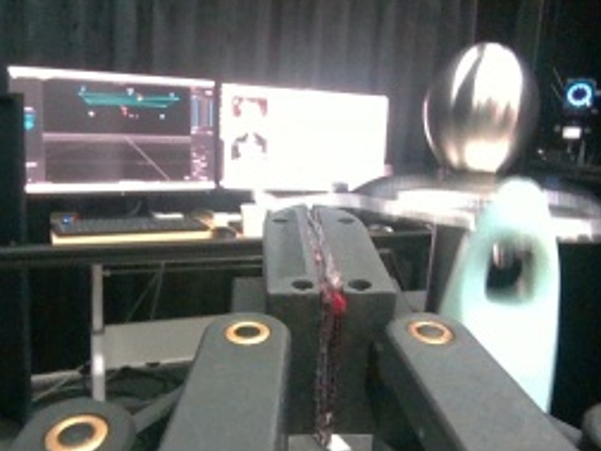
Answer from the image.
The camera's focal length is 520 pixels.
Prompt: Checking: how far is the spot at pixel (187,266) from my camera right now? I need it in feet.
Response: 6.7

Prompt: Of the spot at pixel (187,53) and the spot at pixel (175,187), is the latter farther from the camera? Reply YES or NO.
Response: NO

Prompt: Estimate the distance that separates the spot at pixel (63,118) and the spot at pixel (225,65). I need it in feet.
Response: 2.7

Prompt: Tell me how far into the scene the spot at pixel (79,213) sits, measured from the camera. I need it in feet.
Response: 5.2

Prompt: Does the camera see the spot at pixel (225,65) at a greater distance than the spot at pixel (63,118)? Reply YES or NO.
Response: YES

